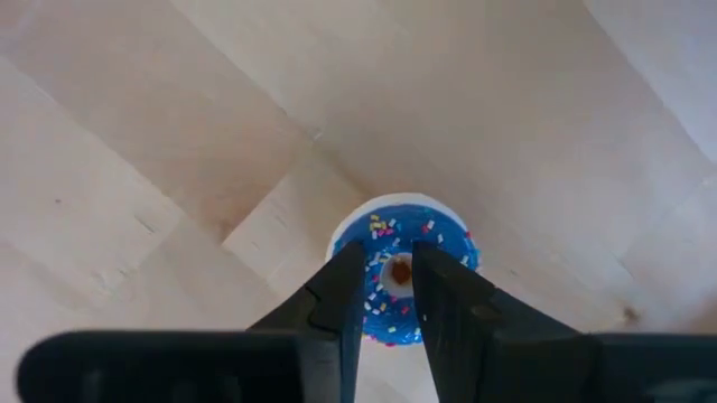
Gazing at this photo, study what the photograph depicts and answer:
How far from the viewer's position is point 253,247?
0.405ft

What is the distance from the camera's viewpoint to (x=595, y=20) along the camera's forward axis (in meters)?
0.116

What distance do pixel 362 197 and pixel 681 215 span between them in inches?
4.47

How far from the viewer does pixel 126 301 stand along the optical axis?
0.410 ft

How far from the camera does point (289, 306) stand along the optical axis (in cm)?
6.6

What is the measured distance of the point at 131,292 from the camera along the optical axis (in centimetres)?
12.4

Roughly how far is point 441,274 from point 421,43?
74mm

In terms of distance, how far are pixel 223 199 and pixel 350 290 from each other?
0.220 feet

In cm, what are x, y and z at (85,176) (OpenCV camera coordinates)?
(-8.9, -0.8, 11.8)

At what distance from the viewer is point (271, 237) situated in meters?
0.123

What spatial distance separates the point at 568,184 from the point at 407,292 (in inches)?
2.71

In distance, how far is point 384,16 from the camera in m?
0.113

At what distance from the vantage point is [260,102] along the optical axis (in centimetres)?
11.6

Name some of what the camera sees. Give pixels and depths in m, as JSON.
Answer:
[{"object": "blue-iced donut", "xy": [404, 274], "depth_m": 0.107}]

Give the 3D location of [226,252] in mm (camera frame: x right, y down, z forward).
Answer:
(-45, 18, 123)
